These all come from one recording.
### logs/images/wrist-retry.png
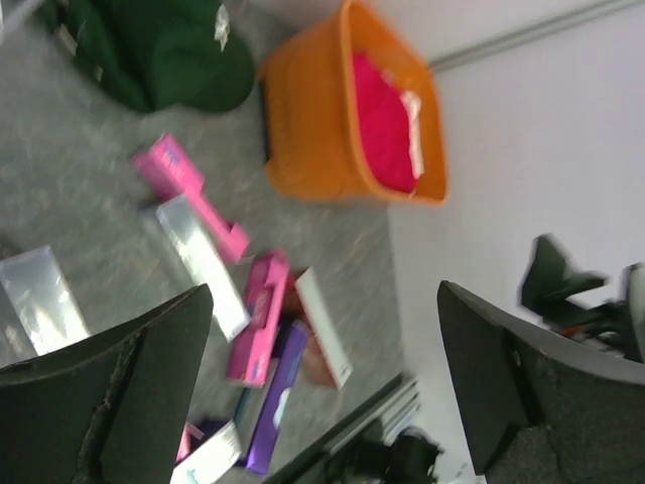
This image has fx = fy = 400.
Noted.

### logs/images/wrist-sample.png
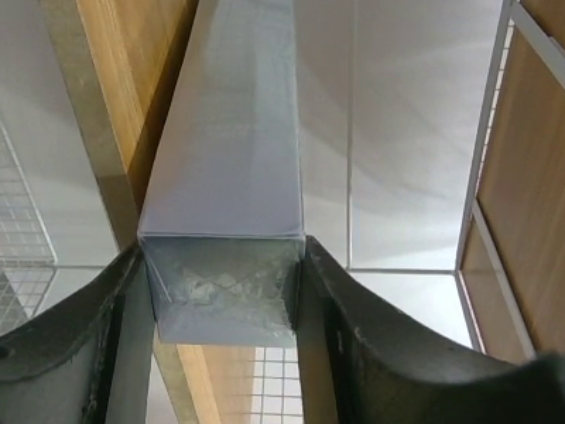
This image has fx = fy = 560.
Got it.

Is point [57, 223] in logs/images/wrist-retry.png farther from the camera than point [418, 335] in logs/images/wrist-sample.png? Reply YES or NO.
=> YES
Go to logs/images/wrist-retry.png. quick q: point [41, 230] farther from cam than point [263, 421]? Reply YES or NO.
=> NO
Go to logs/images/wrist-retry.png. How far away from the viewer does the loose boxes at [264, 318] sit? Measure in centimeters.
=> 51.1 cm
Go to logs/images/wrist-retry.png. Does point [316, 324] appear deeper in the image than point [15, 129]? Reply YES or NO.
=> YES
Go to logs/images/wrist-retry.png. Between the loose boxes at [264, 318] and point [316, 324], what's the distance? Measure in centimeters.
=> 8.8 cm
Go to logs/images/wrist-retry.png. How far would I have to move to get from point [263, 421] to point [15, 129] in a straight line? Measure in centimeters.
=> 39.0 cm
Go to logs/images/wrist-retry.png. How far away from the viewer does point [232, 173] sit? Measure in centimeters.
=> 53.6 cm
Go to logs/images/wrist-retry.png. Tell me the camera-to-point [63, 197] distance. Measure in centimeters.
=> 35.9 cm
